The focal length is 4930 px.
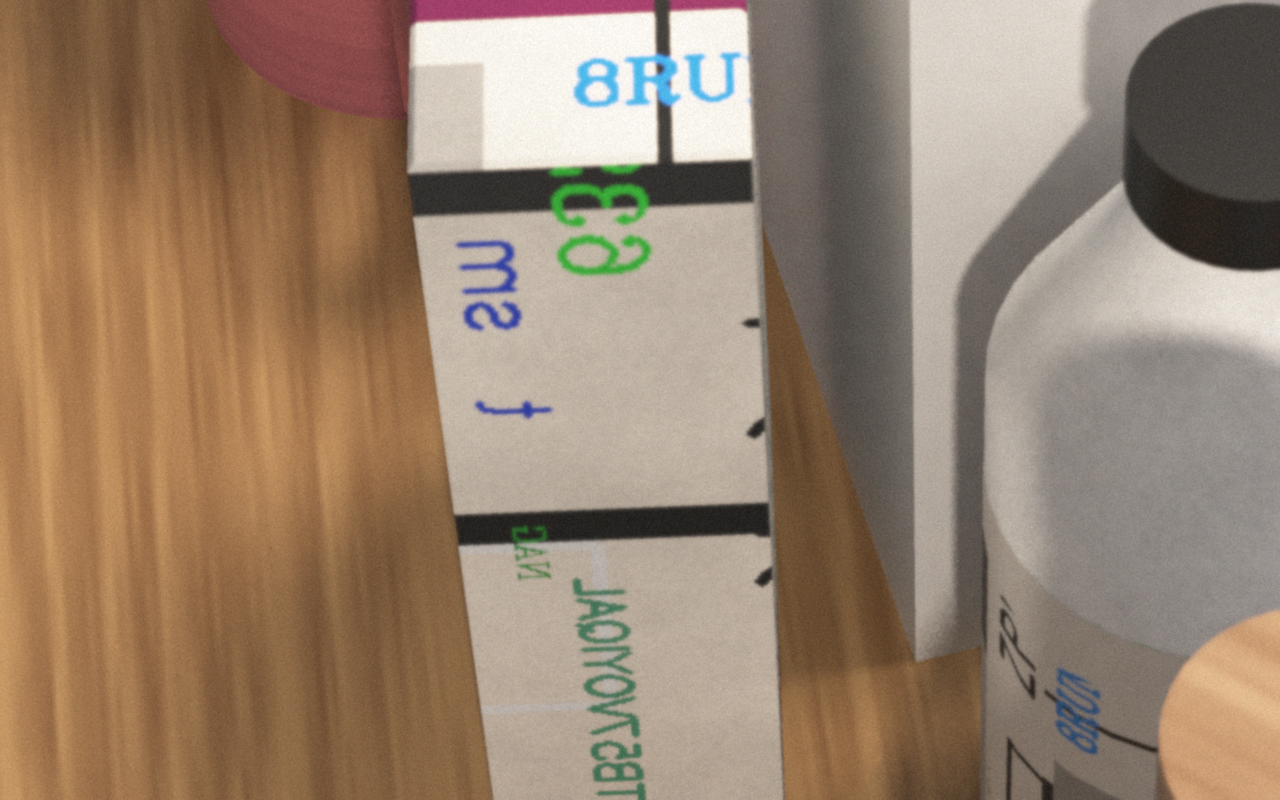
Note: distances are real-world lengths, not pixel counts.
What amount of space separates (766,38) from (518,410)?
14.3cm

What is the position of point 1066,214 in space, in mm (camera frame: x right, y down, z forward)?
(57, -25, 657)

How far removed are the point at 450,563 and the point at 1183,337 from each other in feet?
0.64

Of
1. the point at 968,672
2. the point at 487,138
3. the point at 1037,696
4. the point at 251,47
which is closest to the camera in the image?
the point at 487,138

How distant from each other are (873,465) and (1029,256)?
76 mm

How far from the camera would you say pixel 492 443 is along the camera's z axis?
61.4 cm

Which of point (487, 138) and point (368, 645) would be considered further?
point (368, 645)

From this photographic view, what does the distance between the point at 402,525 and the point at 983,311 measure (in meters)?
0.12

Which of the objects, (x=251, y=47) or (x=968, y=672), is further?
(x=251, y=47)

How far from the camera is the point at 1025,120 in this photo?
0.64 meters

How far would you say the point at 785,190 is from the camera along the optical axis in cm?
75.3

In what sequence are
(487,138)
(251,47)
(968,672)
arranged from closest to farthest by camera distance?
(487,138), (968,672), (251,47)

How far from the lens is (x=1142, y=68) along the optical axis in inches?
22.56

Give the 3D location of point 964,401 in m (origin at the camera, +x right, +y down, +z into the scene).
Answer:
(0.045, 0.000, 0.685)

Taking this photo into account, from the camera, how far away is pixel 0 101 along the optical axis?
0.81 m

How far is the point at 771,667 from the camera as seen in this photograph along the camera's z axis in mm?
655

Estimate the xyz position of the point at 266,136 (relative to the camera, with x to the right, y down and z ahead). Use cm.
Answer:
(-6.1, -4.3, 80.1)

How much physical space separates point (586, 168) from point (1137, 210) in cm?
6.5

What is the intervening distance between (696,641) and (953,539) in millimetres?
73

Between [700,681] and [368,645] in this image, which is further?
[368,645]

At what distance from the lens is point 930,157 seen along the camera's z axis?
0.64 m

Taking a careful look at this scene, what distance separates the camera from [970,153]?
2.106 ft

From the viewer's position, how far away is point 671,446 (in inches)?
24.22
